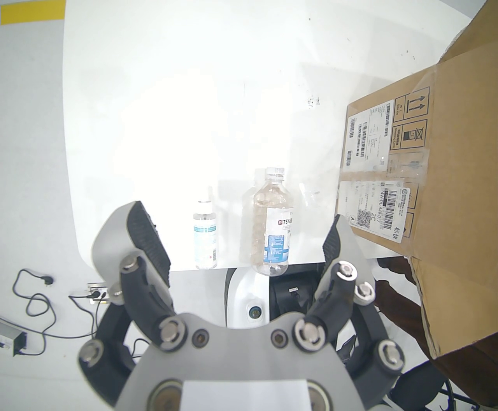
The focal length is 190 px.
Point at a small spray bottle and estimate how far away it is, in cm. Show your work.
Position in the image: (204, 233)
Opposite edges: (204, 192), (206, 268)
Span in the image = sqrt((206 - 204)**2 + (268 - 192)**2) = 76 px
Physical span ~ 13.1 cm
Depth = focal length * physical span / span in the image = 190 * 13.1 / 76 = 32.8 cm
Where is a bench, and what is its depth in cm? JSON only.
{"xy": [194, 97], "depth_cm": 29.5}
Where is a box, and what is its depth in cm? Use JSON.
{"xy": [385, 171], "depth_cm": 26.3}
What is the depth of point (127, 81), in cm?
27.3
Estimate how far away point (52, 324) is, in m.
0.88
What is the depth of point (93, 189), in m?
0.29
